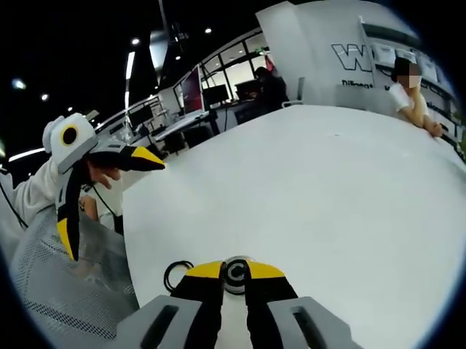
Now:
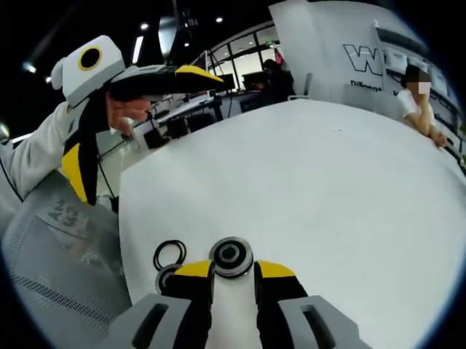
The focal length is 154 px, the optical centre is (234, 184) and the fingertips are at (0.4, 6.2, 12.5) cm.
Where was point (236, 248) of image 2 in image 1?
[242, 266]
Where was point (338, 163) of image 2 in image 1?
[336, 170]
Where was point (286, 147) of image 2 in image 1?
[283, 158]
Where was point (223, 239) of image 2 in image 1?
[231, 259]
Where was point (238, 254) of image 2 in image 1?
[244, 273]
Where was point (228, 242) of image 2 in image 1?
[236, 261]
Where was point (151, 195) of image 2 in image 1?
[154, 215]
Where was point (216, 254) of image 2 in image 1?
[225, 272]
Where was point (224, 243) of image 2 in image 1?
[232, 262]
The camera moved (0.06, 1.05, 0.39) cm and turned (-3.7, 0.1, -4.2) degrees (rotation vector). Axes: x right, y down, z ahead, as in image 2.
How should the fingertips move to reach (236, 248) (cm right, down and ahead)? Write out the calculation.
Same point in image 1: (242, 266)
Lens distortion: small
With the camera's turn undone = (242, 266) rotated by (3.7, -0.1, 4.2) degrees = (236, 254)
Shift in y = 254 - 248 = 6 px, too small to triangulate
Depth by eye ≈ 13.8 cm
Right of the camera ≈ 0.1 cm
Down from the camera ≈ 6.0 cm
Offset = (right, down, depth) - fingertips = (0.1, 6.0, 13.8) - (0.4, 6.2, 12.5) = (-0.3, -0.2, 1.3) cm
If I closed now, would that point be between the fingertips? maybe
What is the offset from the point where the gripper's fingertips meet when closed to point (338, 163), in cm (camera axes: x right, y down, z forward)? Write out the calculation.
Same point in image 1: (336, 170)
Lens distortion: too large to triangulate
Depth by eye ≈ 23.5 cm
Right of the camera ≈ 19.1 cm
Down from the camera ≈ -3.9 cm
Offset = (right, down, depth) - fingertips = (19.1, -3.9, 23.5) - (0.4, 6.2, 12.5) = (18.7, -10.1, 11.0) cm
If I closed now, would that point be between the fingertips? no
